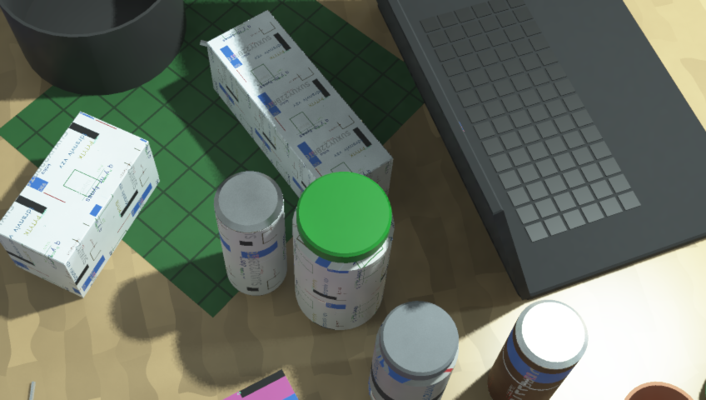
The laptop at (558,132) appears at a camera distance of 0.912 meters.
The box at (79,203) is at a depth of 0.791 meters.
From the camera's viewpoint, the farther of the spot at (521,87) and the can at (539,352) is the spot at (521,87).
The z-distance from the camera to the spot at (52,7) is 0.968 meters.
